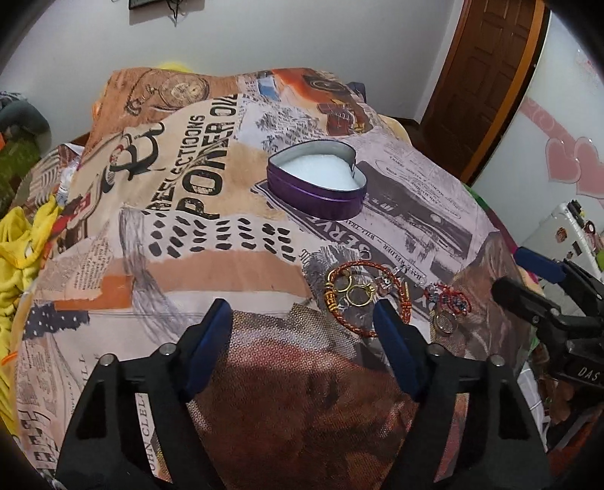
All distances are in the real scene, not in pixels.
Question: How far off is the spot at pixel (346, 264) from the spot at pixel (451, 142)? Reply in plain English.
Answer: The spot at pixel (451, 142) and the spot at pixel (346, 264) sit about 204 cm from each other.

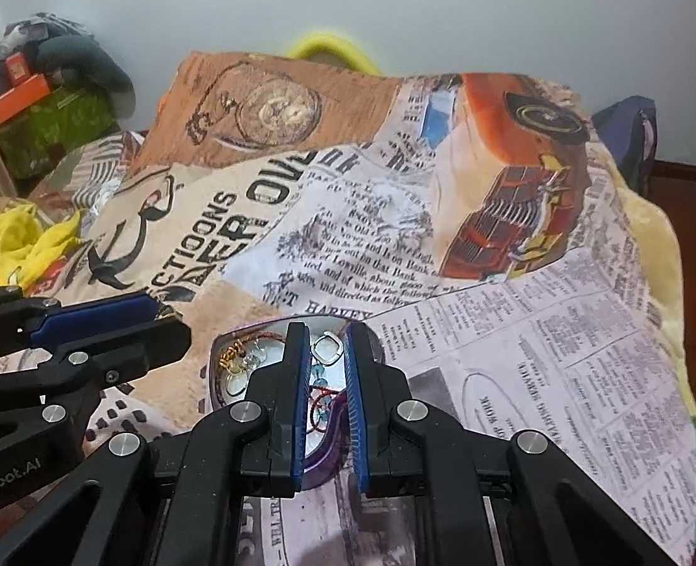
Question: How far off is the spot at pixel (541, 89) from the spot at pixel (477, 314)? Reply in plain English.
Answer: The spot at pixel (477, 314) and the spot at pixel (541, 89) sit about 52 cm from each other.

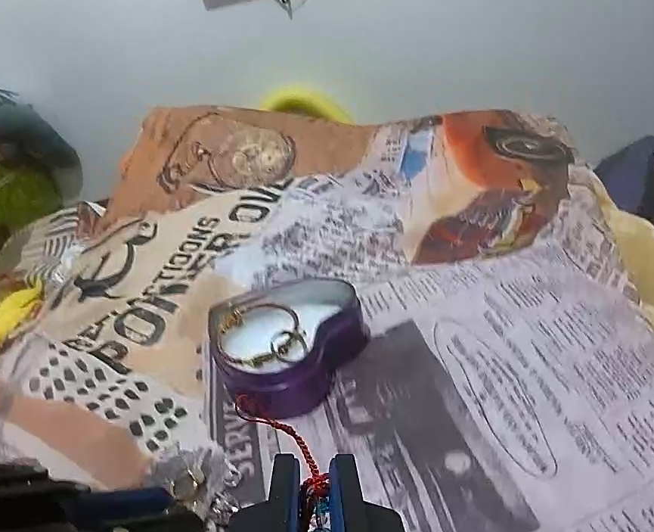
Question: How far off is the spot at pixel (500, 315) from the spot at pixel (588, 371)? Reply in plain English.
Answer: The spot at pixel (588, 371) and the spot at pixel (500, 315) sit about 7 cm from each other.

